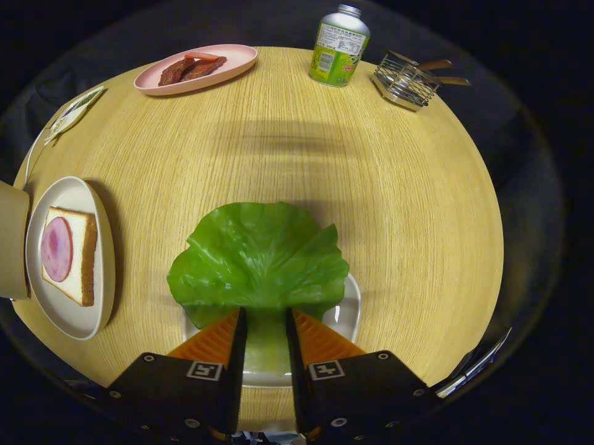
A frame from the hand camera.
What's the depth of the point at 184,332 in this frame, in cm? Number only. 12.3
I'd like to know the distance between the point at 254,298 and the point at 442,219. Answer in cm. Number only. 21.6
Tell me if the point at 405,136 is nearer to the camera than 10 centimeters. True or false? False.
